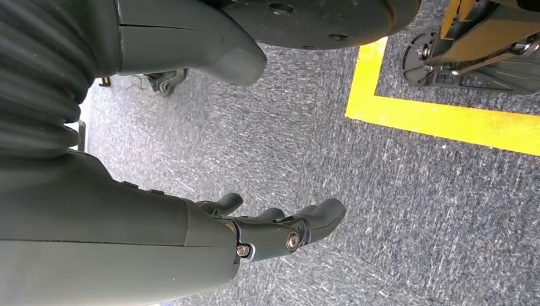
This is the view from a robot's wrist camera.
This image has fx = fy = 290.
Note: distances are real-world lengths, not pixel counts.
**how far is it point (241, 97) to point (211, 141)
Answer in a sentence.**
From point (241, 97) to point (211, 141) it is 15.3 centimetres.

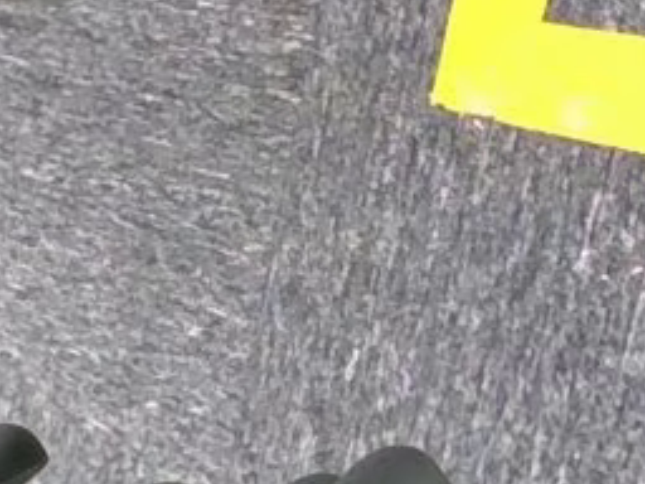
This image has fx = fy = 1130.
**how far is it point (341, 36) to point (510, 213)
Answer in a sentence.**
From point (341, 36) to point (510, 213) it is 11.7 centimetres.

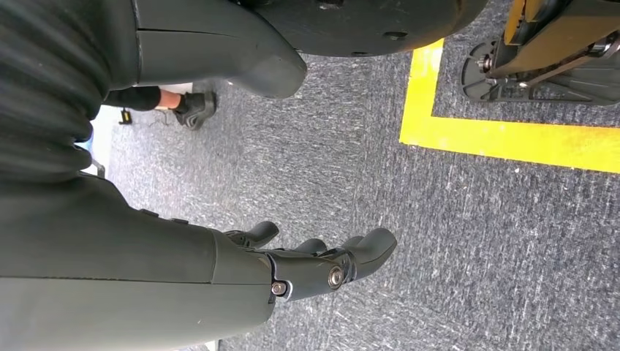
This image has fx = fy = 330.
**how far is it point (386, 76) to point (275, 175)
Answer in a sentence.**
From point (386, 76) to point (275, 175) it is 30.0 centimetres.

